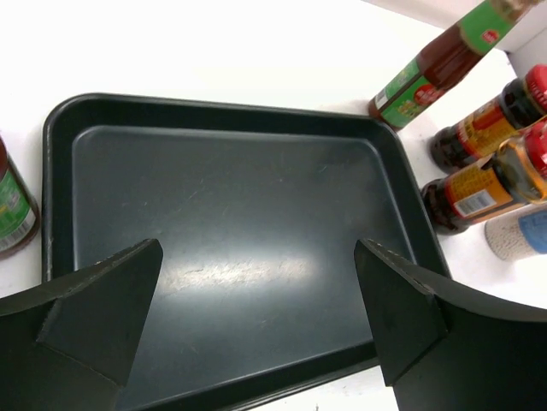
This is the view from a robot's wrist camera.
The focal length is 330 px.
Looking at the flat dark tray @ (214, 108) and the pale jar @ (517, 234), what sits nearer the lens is the flat dark tray.
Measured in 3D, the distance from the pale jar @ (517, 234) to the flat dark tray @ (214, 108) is 0.37 meters.
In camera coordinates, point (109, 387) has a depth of 0.10 meters.
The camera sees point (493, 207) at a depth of 0.31 meters.
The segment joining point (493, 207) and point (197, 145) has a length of 0.28 meters.
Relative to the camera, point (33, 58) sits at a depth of 0.27 meters.
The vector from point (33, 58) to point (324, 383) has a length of 0.34 meters.
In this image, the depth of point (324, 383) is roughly 0.24 meters.
